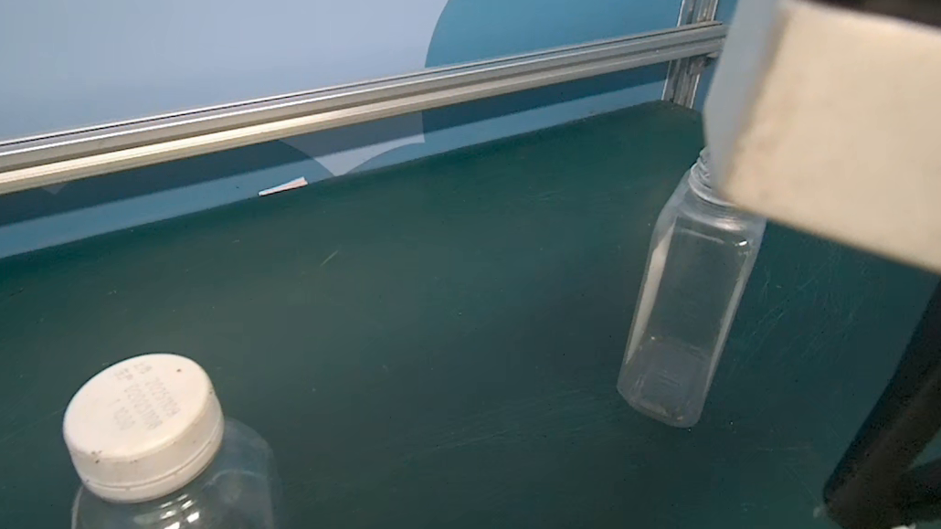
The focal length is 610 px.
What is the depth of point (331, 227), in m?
0.525
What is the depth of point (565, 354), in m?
0.429
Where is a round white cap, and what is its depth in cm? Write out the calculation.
Position in the image: (143, 422)
Edges: (119, 363), (168, 493)
Span in pixels = sqrt((168 - 119)**2 + (493 - 363)**2) = 139 px
Actual span ~ 3.9 cm
Depth = focal length * actual span / span in pixels = 610 * 3.9 / 139 = 17.1 cm
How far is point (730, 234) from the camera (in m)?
0.317
